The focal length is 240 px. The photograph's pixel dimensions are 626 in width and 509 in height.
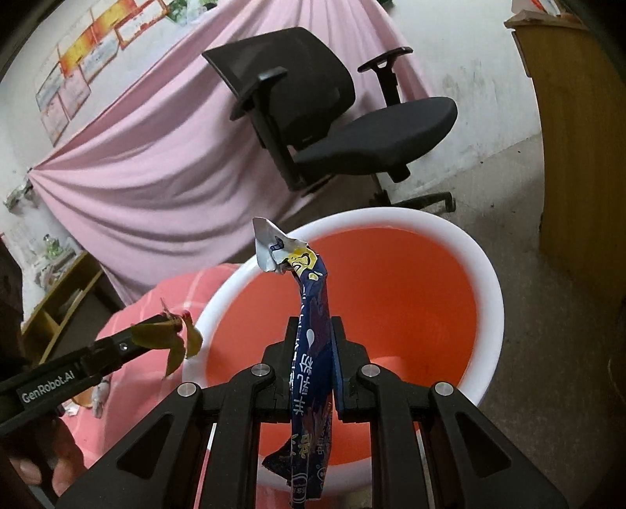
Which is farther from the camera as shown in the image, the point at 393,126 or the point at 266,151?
the point at 266,151

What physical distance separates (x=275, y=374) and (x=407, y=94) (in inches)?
44.95

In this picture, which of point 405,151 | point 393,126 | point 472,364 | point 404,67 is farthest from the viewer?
point 404,67

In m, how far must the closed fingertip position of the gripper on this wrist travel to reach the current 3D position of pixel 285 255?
0.04

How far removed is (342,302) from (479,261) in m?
0.19

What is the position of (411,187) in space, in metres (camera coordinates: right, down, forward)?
(0.517, -0.378, 1.112)

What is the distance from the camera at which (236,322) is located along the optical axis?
0.26 m

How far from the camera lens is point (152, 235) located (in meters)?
0.93

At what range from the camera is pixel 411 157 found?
412 mm

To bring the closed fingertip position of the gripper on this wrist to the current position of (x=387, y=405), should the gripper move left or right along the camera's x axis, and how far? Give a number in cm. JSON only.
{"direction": "right", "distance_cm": 2.1}

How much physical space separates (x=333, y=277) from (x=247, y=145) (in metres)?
0.79

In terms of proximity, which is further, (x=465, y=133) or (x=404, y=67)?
(x=465, y=133)

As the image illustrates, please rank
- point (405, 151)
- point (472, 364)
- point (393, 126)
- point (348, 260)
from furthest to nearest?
1. point (393, 126)
2. point (405, 151)
3. point (348, 260)
4. point (472, 364)

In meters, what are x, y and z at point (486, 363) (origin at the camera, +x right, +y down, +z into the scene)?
(0.091, 0.053, 0.092)

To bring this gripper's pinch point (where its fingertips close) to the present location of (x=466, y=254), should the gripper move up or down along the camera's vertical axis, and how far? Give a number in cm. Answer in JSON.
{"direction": "up", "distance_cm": 4.2}

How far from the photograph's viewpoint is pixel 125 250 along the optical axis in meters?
0.92

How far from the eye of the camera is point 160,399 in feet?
0.51

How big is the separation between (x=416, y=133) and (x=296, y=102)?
1.521 ft

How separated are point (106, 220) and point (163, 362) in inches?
42.59

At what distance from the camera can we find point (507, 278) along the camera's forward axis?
0.58 metres

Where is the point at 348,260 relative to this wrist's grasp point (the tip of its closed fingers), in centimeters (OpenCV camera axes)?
(4.5, -3.8, 16.2)

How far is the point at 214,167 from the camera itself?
0.87 m

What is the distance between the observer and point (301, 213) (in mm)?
1113

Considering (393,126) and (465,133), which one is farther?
(465,133)

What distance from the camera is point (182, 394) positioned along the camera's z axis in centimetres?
6.1

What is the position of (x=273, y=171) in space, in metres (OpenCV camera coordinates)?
(-0.154, -0.369, 0.935)

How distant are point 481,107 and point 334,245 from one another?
143.8cm
